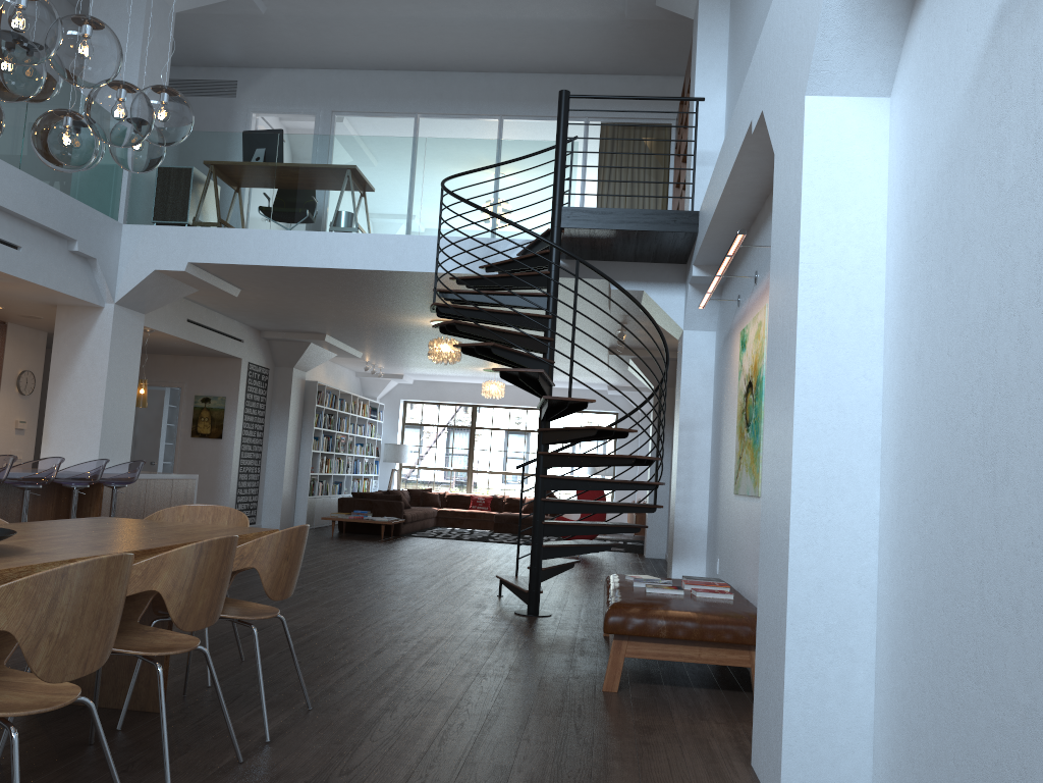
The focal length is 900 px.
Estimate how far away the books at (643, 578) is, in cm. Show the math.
Edges: (624, 576), (661, 579)
True size ≈ 24.3 cm
Size in the image = √((661 − 624)² + (579 − 576)²) = 37 px
Depth = focal length × true size ÷ size in the image = 900 × 24.3 ÷ 37 = 591.1 cm
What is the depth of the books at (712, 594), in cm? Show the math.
Edges: (691, 593), (733, 598)
True size ≈ 25.9 cm
Size in the image = √((733 − 691)² + (598 − 593)²) = 42 px
Depth = focal length × true size ÷ size in the image = 900 × 25.9 ÷ 42 = 555.0 cm
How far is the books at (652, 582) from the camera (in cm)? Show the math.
Edges: (633, 581), (672, 582)
True size ≈ 24.8 cm
Size in the image = √((672 − 633)² + (582 − 581)²) = 39 px
Depth = focal length × true size ÷ size in the image = 900 × 24.8 ÷ 39 = 572.3 cm
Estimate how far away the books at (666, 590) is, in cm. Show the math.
Edges: (645, 588), (684, 592)
True size ≈ 23.7 cm
Size in the image = √((684 − 645)² + (592 − 588)²) = 39 px
Depth = focal length × true size ÷ size in the image = 900 × 23.7 ÷ 39 = 546.9 cm
